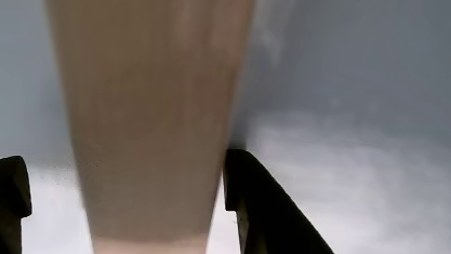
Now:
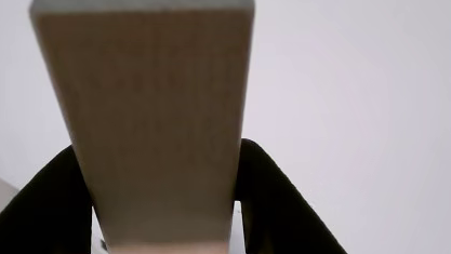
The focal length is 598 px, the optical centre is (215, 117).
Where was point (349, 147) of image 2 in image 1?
out of view
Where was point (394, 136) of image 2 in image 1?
out of view
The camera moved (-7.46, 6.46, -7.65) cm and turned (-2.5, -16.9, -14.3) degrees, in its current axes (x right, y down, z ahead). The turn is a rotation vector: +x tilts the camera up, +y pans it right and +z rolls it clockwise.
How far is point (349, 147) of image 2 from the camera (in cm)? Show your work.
Same point in image 1: out of view, so can't triangulate
Depth ≈ 29.7 cm
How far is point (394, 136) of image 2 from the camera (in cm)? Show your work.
Same point in image 1: out of view, so can't triangulate
Depth ≈ 27.7 cm
